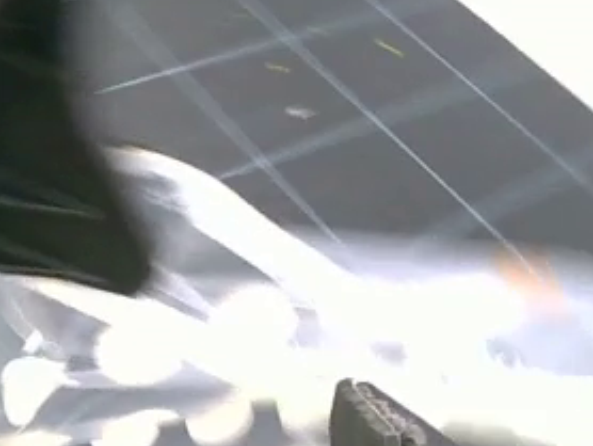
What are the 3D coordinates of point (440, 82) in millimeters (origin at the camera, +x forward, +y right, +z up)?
(685, 109, 108)

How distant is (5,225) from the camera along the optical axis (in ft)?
0.678

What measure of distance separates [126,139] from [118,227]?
33.8 centimetres

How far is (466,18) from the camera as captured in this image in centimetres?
76.4

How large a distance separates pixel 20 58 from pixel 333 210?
39.2 cm

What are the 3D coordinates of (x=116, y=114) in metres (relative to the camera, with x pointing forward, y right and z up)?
(0.559, -0.121, 0.073)

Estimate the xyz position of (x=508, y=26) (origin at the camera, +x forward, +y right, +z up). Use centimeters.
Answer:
(76.3, 17.7, 16.5)

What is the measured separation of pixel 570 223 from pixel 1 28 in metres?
0.516

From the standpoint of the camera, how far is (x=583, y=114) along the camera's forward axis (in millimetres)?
709

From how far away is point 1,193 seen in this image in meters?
0.198

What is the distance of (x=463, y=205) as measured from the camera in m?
0.591

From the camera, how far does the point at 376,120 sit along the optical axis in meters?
0.631

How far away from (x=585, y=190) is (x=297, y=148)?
21.4 centimetres

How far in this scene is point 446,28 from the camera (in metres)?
0.742

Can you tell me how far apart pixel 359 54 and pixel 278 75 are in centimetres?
8.0

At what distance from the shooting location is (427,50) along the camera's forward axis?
0.712 m

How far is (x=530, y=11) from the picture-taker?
0.752 meters

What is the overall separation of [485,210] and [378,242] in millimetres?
93

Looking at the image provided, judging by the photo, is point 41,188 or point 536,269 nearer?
point 41,188
